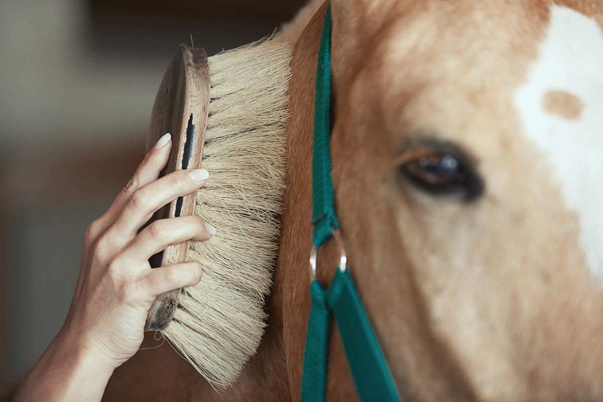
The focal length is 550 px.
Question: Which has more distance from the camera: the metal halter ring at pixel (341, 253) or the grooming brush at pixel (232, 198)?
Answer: the grooming brush

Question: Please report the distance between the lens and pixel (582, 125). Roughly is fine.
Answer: 12 inches

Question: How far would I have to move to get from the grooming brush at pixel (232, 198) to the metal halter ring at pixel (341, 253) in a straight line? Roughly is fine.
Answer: 5 inches

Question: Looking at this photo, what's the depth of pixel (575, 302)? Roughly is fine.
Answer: 11 inches

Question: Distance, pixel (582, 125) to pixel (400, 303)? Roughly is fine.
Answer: 5 inches

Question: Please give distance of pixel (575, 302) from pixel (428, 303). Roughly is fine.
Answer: 3 inches

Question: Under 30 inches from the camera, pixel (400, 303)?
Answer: yes

